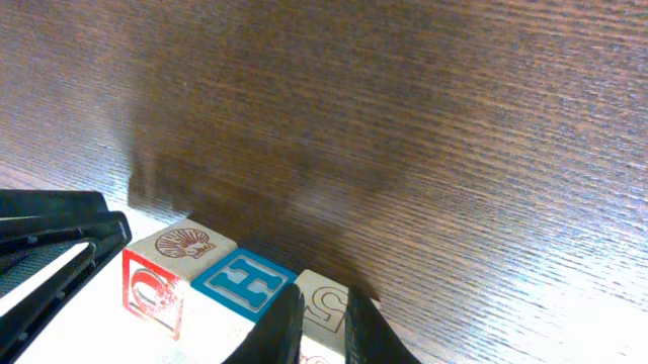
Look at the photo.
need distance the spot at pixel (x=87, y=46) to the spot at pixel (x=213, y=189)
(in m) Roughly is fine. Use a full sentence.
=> The real-world distance between the spot at pixel (x=87, y=46) and the spot at pixel (x=213, y=189) is approximately 0.09 m.
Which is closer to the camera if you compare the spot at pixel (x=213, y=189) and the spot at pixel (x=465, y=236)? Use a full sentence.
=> In the comparison between the spot at pixel (x=213, y=189) and the spot at pixel (x=465, y=236), the closer to the camera is the spot at pixel (x=465, y=236).
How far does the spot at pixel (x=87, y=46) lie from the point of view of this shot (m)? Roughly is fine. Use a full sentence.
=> The spot at pixel (x=87, y=46) has a depth from the camera of 0.14 m.
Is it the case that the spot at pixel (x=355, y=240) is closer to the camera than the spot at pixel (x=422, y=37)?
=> no
